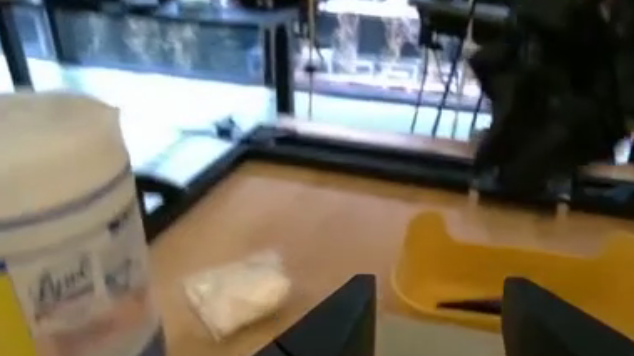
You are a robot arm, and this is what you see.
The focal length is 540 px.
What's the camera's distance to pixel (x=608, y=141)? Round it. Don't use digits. Thirty-three centimetres
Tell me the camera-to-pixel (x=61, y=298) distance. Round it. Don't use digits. Twenty-nine centimetres
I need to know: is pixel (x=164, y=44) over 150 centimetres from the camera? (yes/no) Yes
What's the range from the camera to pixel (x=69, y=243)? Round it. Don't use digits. Twenty-eight centimetres
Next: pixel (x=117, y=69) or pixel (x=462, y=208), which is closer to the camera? Pixel (x=462, y=208)
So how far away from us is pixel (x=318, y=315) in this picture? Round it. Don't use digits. Eight centimetres
